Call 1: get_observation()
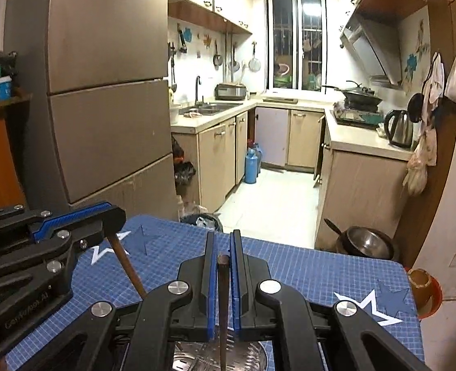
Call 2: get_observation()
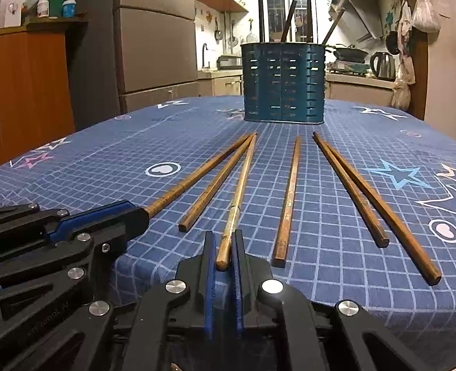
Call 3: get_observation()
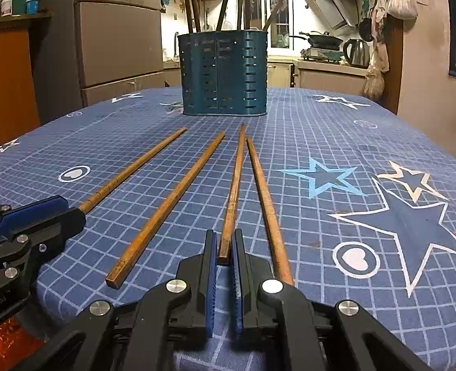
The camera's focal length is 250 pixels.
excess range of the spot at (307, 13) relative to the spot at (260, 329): 2.57 meters
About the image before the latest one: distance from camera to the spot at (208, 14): 2.55 meters
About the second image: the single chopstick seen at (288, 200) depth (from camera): 0.17 meters
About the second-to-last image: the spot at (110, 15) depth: 0.71 meters
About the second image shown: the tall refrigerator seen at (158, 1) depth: 0.84 meters
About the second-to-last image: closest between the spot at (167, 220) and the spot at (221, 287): the spot at (221, 287)
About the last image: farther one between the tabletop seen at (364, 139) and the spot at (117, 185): the tabletop seen at (364, 139)
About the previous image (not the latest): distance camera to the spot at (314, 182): 0.20 meters
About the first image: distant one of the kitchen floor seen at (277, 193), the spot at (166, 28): the kitchen floor seen at (277, 193)
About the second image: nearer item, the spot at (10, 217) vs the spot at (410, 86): the spot at (10, 217)
